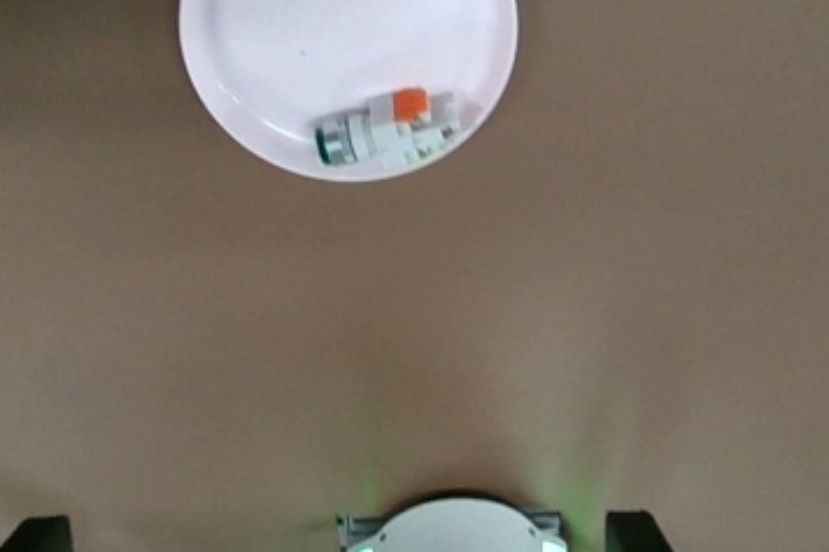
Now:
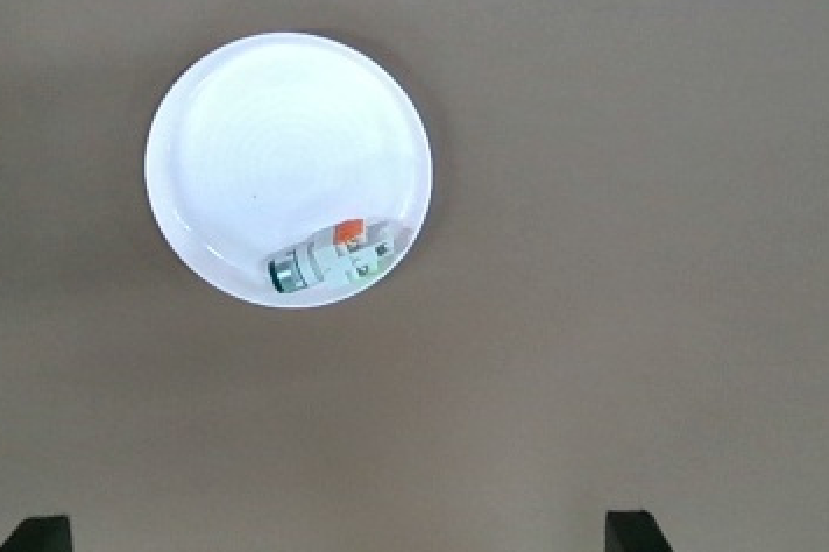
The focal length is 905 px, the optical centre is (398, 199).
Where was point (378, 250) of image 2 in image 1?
[444, 132]
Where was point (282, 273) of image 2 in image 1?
[331, 144]
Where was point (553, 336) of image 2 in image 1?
[609, 223]
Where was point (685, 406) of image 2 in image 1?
[728, 299]
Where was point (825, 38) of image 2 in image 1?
out of view
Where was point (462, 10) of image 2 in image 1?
out of view
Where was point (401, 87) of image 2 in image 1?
out of view
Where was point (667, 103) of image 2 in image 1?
out of view
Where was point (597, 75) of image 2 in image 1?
out of view
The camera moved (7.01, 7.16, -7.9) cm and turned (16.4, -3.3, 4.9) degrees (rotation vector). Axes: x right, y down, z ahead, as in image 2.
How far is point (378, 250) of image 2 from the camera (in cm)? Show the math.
In image 1: (444, 132)
Lens distortion: small
With the camera's turn undone = (444, 132) rotated by (-16.4, 3.3, -4.9) degrees = (503, 388)
Shift in y = 388 − 250 = 138 px
Pixels from centre = 388 − 199 = 189 px
Depth = (focal length × move down − pixels from centre × move ahead) / shift = (905 × 7.16 − 189 × (-7.9)) / 138 = (6479.8 − (-1493.1)) / 138 = 7972.9 / 138 = 57.8 cm
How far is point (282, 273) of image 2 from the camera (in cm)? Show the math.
In image 1: (331, 144)
Lens distortion: small
With the camera's turn undone = (331, 144) rotated by (-16.4, 3.3, -4.9) degrees = (389, 410)
Shift in y = 410 − 273 = 137 px
Pixels from centre = 410 − 199 = 211 px
Depth = (focal length × move down − pixels from centre × move ahead) / shift = (905 × 7.16 − 211 × (-7.9)) / 137 = (6479.8 − (-1666.9)) / 137 = 8146.7 / 137 = 59.5 cm
